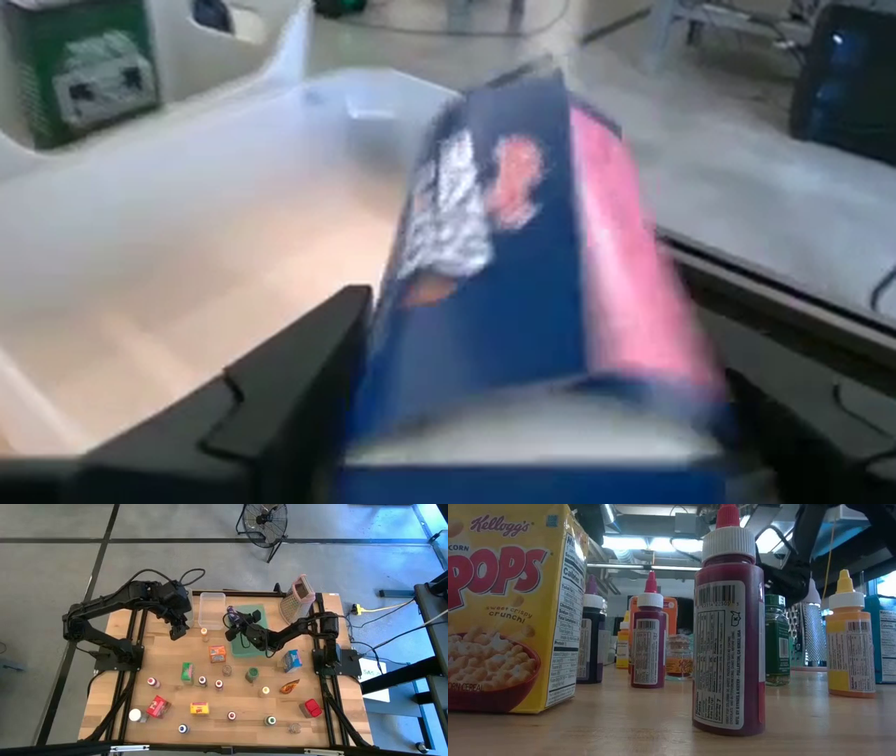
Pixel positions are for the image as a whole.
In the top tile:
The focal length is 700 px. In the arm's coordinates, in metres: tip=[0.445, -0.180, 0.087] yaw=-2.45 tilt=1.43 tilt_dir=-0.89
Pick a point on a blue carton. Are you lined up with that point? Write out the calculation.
Blue carton: pixel (526, 299)
Going straight down, the gripper lands at: (512, 318)
Error right in the image ~ -0.002 m
Error up in the image ~ -0.024 m (as if seen from straight overhead; perspective puts the point's pixel above the landing spot)
Image right, in the arm's axes = (cos(yaw), sin(yaw)) = (cos(-2.45), sin(-2.45)) = (-0.770, -0.638)
Image up, in the arm's axes = (-sin(yaw), cos(yaw)) = (0.638, -0.770)
Move = error right * image right + error up * image up = -0.002 * (-0.770, -0.638) + (-0.024) * (0.638, -0.770) = (-0.014, 0.020) m
Goal = tip + move = (0.445, -0.180) + (-0.014, 0.020) = (0.431, -0.160) m
Distance to move = sqrt((-0.014)**2 + 0.020**2) = 0.024 m
Lined up (within 0.02 m)? 0.024 >= 0.02, so no
